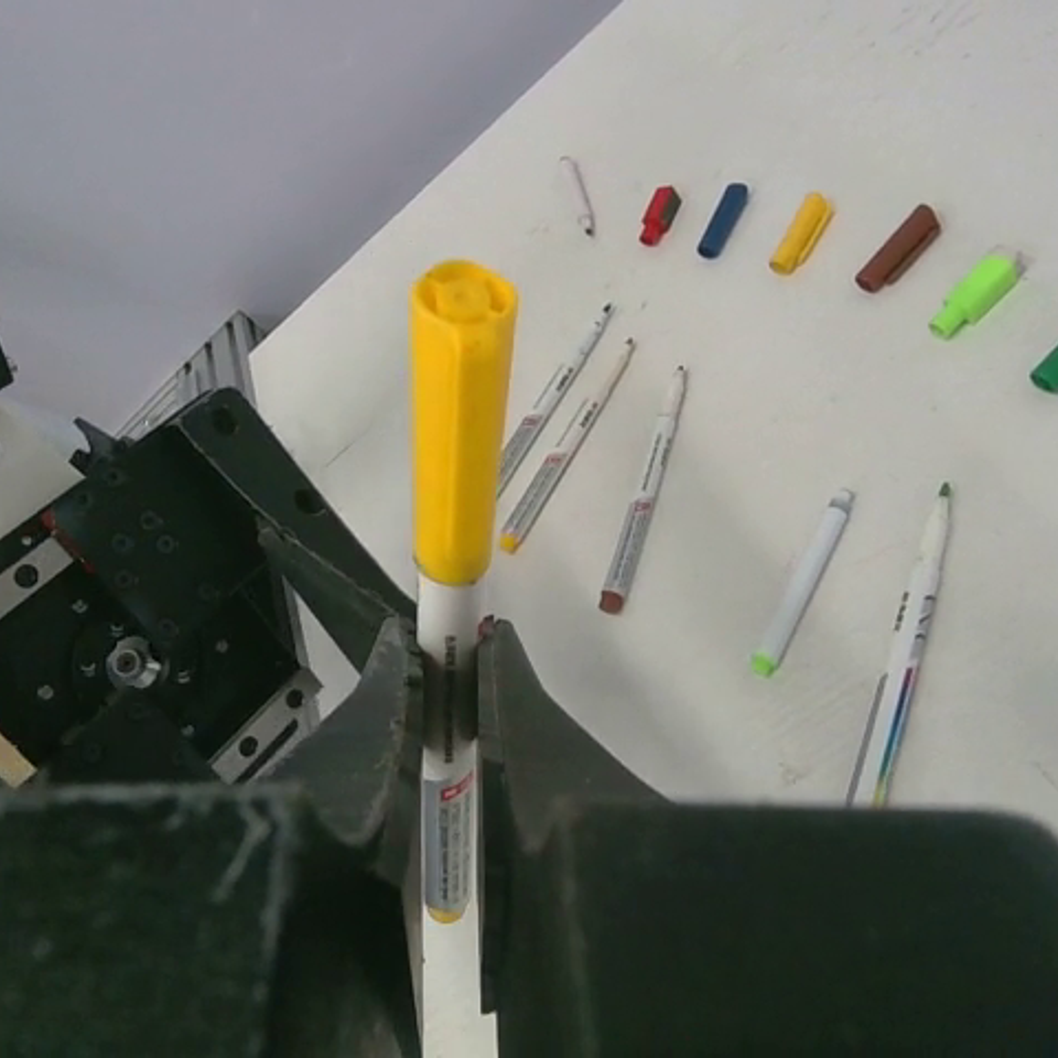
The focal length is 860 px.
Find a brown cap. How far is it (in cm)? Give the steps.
Position in the image: (918, 230)
Endpoints: (866, 289), (933, 214)
Apparent size = sqrt((933 - 866)**2 + (289 - 214)**2) = 101 px
Actual size ~ 4.2 cm
Distance = focal length * actual size / apparent size = 860 * 4.2 / 101 = 35.8 cm
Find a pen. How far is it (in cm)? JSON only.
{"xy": [644, 505], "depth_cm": 39.8}
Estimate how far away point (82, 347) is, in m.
0.785
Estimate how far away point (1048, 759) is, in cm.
26.4
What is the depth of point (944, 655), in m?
0.295
